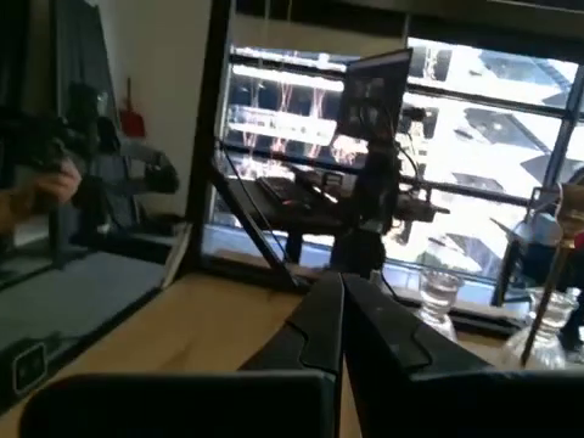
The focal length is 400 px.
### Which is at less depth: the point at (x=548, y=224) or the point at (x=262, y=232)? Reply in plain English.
In the comparison between the point at (x=548, y=224) and the point at (x=262, y=232), the closer to the camera is the point at (x=262, y=232).

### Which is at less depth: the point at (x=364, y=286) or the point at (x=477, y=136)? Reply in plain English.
In the comparison between the point at (x=364, y=286) and the point at (x=477, y=136), the closer to the camera is the point at (x=364, y=286).

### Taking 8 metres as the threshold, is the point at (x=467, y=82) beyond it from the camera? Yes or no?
No

